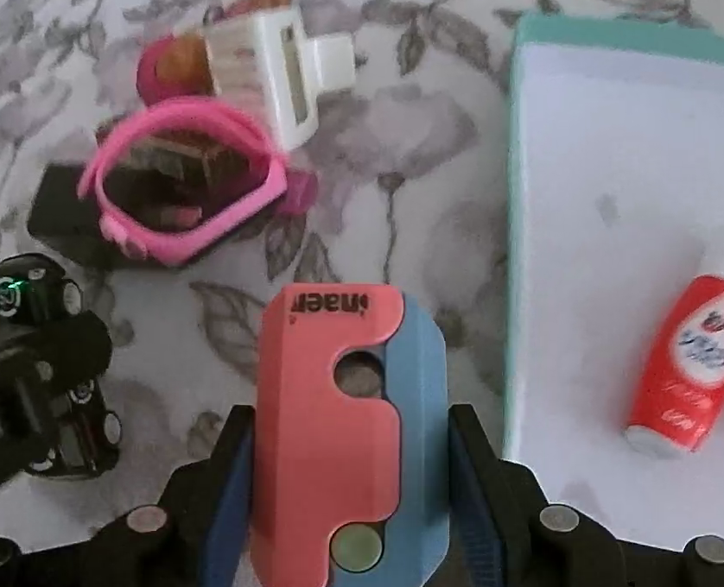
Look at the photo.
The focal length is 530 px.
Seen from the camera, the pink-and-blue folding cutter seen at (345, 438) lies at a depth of 10.4cm.
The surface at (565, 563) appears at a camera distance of 6.7cm.
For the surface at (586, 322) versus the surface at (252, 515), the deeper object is the surface at (586, 322).
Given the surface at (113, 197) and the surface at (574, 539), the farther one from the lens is the surface at (113, 197).
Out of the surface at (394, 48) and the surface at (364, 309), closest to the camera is the surface at (364, 309).
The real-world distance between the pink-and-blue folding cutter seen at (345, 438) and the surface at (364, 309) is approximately 2.8cm.
